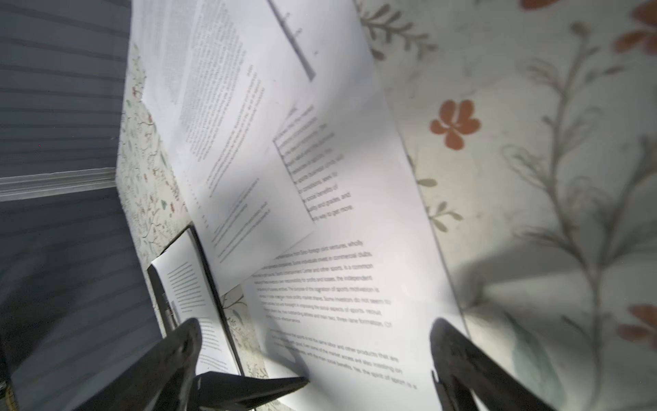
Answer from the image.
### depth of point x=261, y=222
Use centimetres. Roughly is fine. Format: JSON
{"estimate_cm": 20}

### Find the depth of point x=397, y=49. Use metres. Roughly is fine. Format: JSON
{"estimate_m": 0.10}

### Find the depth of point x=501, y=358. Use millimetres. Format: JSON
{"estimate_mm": 93}

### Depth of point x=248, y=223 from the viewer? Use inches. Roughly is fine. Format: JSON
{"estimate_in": 8}

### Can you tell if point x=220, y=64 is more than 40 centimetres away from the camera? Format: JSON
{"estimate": false}

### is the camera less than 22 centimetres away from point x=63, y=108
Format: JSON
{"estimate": false}

